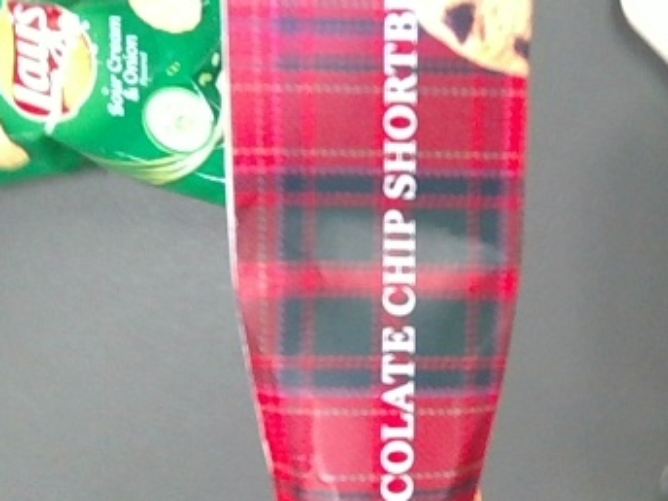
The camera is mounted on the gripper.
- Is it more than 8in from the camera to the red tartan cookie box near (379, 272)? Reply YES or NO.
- NO
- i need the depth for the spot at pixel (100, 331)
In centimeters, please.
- 54.9cm
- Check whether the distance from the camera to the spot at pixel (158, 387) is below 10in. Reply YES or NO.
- NO
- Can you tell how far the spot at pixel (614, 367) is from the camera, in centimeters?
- 48.5cm
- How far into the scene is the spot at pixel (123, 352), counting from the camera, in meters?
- 0.548m
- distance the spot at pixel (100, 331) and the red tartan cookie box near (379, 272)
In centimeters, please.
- 48.1cm
